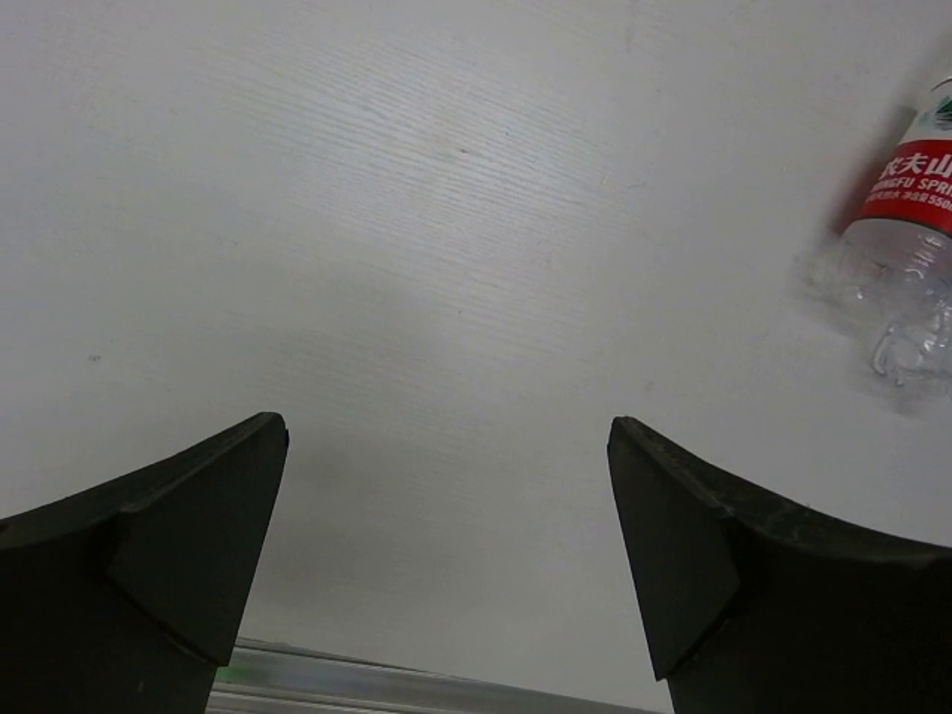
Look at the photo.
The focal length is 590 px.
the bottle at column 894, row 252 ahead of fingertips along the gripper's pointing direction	17 cm
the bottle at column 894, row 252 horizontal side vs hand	right
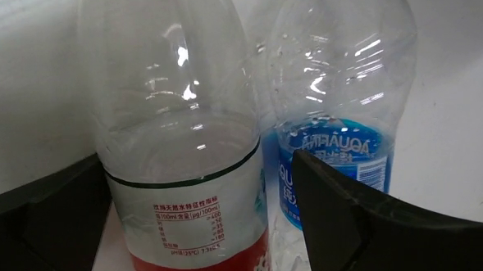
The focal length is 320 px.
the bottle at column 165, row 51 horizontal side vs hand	left
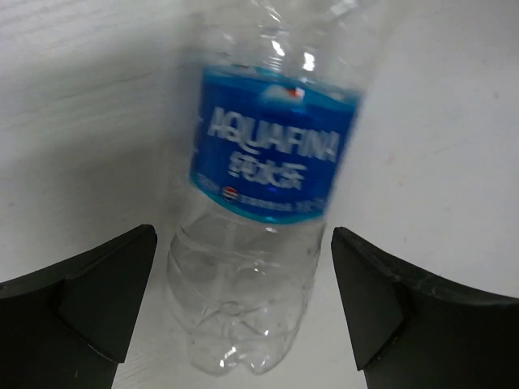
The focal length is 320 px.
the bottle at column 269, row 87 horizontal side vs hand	right
